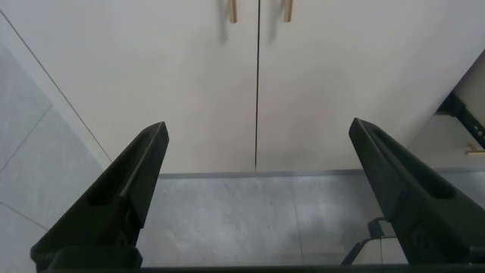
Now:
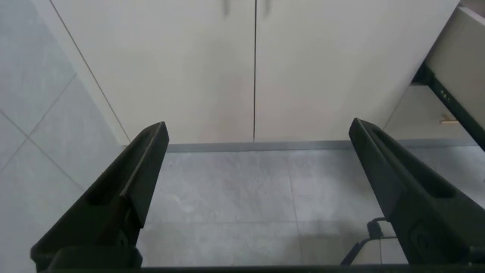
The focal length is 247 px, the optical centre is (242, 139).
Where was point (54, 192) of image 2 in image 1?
[22, 249]
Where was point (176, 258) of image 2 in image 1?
out of view
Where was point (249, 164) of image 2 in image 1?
[250, 193]
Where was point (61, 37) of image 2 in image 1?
[28, 67]
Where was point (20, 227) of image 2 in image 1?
out of view
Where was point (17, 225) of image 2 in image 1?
out of view
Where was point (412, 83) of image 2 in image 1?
[438, 112]
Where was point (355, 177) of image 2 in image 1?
[368, 209]
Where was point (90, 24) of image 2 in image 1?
[62, 53]
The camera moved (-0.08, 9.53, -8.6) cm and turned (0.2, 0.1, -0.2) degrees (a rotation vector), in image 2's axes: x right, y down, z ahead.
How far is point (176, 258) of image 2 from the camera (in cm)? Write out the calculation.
Match in image 1: out of view, so can't triangulate
Depth ≈ 74.1 cm
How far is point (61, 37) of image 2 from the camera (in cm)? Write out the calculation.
Match in image 1: (28, 67)
Lens distortion: small
Without the rotation = (28, 67) rotated by (-0.2, -0.1, 0.2) degrees = (28, 67)
Parallax in x = 28 - 61 = -33 px
Pixels from centre = 28 - 242 = -214 px
Depth = (focal length × move right - pixels from centre × move ahead) / parallax = (247 × (-0.08) - (-214) × (-8.6)) / (-33) = (-19.76 - 1840.4) / (-33) = -1860.16 / (-33) = 56.4 cm
